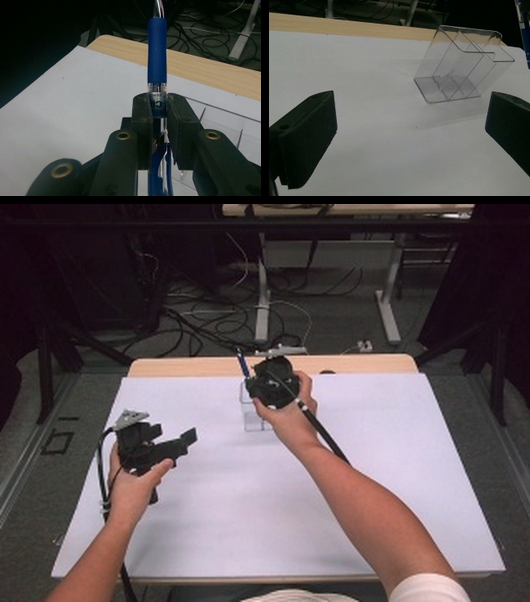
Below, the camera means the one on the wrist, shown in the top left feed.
Guess how far the blue pen @ (x=157, y=53) is from the lens.
Maybe 83 mm.
Guess how far the spot at (x=162, y=179) is from the lens.
Maybe 84 mm.
Guess how far the spot at (x=118, y=90) is from the lens.
Maybe 352 mm.
